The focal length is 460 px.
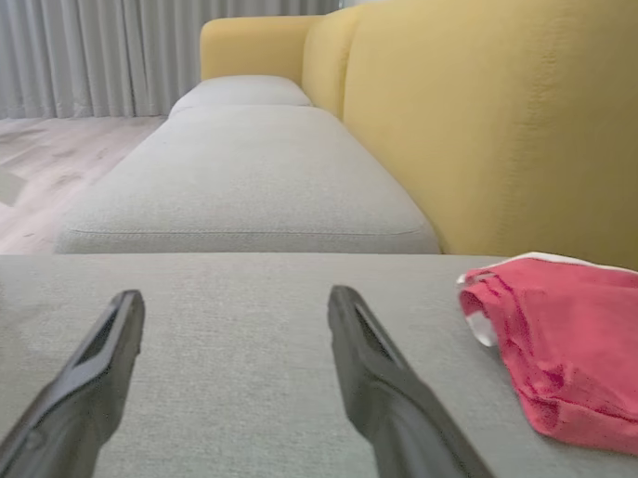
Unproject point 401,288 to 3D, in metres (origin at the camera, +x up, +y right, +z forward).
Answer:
(-0.042, 0.067, 0.400)

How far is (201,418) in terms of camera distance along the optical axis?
23.2 cm

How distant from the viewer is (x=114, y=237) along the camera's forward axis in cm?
58.1

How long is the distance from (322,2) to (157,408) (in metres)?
3.691

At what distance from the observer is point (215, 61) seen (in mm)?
2713

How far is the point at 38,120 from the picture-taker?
10.702 ft

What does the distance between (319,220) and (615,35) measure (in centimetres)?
36.6

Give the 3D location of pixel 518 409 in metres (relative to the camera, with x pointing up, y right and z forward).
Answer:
(-0.096, 0.110, 0.273)

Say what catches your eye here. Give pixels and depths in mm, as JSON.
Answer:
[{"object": "yellow backrest", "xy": [565, 81], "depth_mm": 549}]

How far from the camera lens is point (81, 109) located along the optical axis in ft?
11.256

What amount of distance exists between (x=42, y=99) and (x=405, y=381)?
161.58 inches

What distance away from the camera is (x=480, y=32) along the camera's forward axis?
66.4 cm

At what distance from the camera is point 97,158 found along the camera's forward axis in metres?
2.280

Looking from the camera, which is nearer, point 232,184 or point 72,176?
point 232,184

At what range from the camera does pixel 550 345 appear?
0.281 m

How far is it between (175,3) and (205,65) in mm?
954

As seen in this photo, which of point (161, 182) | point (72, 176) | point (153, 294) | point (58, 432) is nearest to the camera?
point (58, 432)

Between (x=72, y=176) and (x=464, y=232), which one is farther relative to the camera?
(x=72, y=176)
